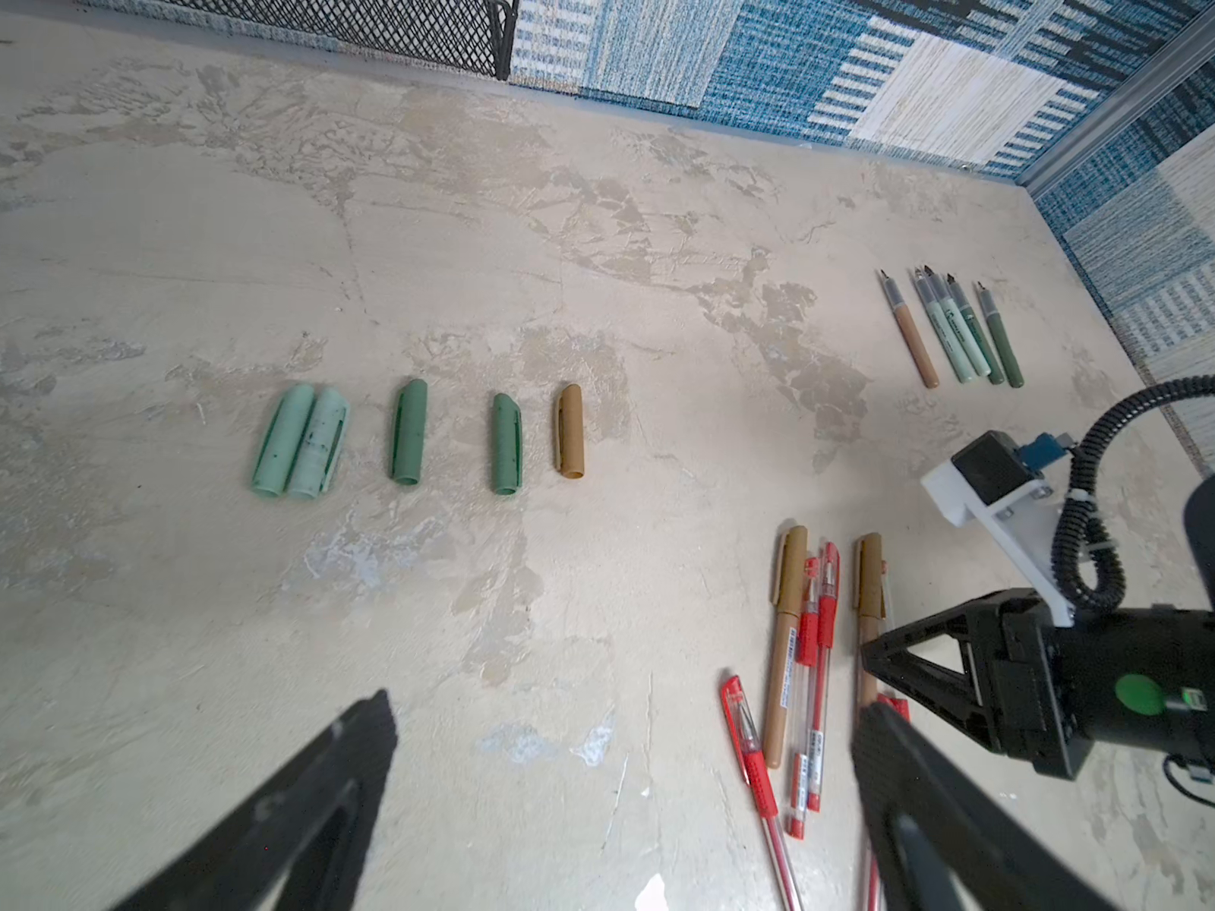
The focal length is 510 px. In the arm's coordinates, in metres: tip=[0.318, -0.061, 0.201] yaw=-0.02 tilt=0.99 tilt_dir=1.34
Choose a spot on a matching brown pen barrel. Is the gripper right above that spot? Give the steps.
Matching brown pen barrel: pixel (795, 542)
Where the gripper would land: (499, 733)
Error right in the picture ~ 0.183 m
Error up in the picture ~ 0.104 m
Picture right, in the arm's axes = (cos(yaw), sin(yaw)) = (cos(-0.02), sin(-0.02)) = (1.000, -0.020)
Picture up, in the arm's axes = (-sin(yaw), cos(yaw)) = (0.020, 1.000)
Move = error right * picture right + error up * picture up = 0.183 * (1.000, -0.020) + 0.104 * (0.020, 1.000) = (0.185, 0.100) m
Goal = tip + move = (0.318, -0.061) + (0.185, 0.100) = (0.503, 0.039) m
Distance to move = sqrt(0.185**2 + 0.100**2) = 0.210 m
Lined up (within 0.02 m)? 0.210 >= 0.02, so no
